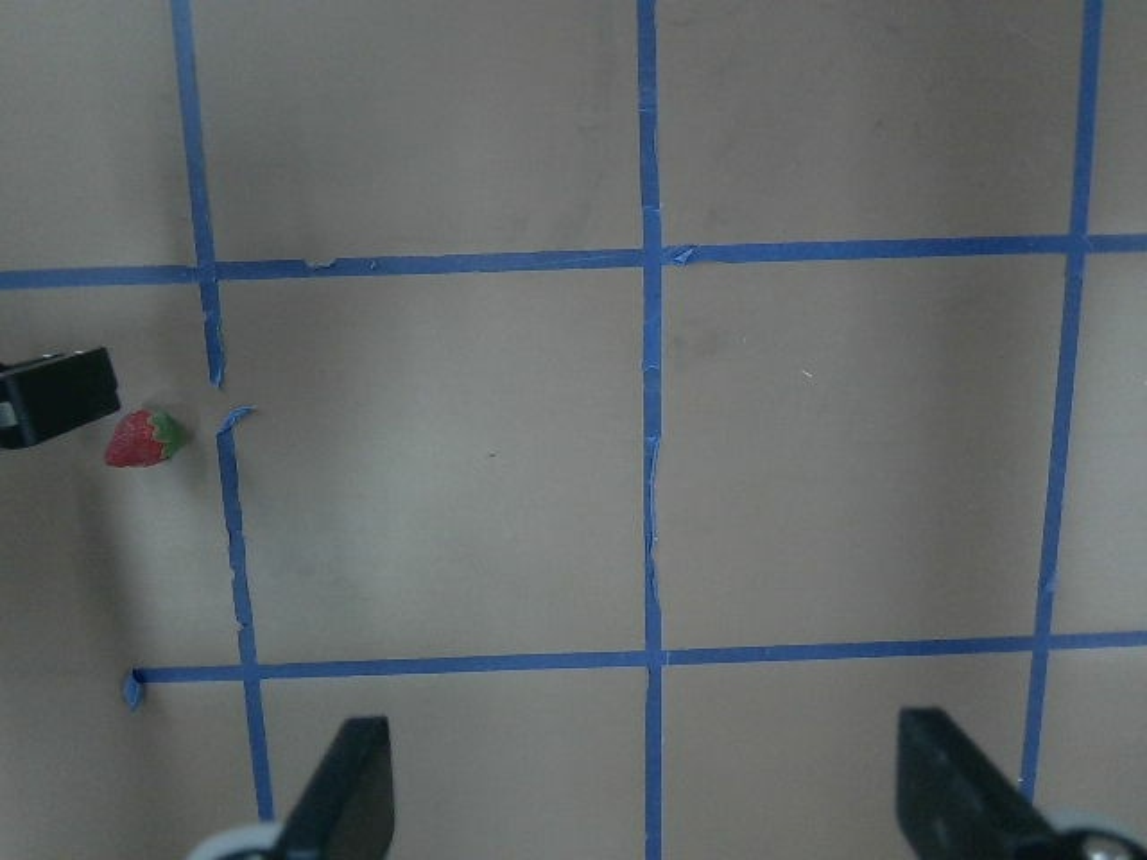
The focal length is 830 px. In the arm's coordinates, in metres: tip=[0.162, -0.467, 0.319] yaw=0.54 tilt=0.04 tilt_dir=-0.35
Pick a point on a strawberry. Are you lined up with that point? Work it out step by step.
Strawberry: at (146, 438)
Where the gripper would land: (590, 458)
Offset right in the image ≈ -0.238 m
Offset up in the image ≈ 0.021 m
Image right, in the arm's axes = (cos(yaw), sin(yaw)) = (cos(0.54), sin(0.54)) = (0.858, 0.514)
Image up, in the arm's axes = (-sin(yaw), cos(yaw)) = (-0.514, 0.858)
Move = offset right · image right + offset up · image up = -0.238 · (0.858, 0.514) + 0.021 · (-0.514, 0.858) = (-0.215, -0.104) m
Goal = tip + move = (0.162, -0.467) + (-0.215, -0.104) = (-0.053, -0.571) m
Length of the move = √((-0.215)² + (-0.104)²) = 0.239 m
Lined up (within 0.02 m)? 0.239 ≥ 0.02, so no
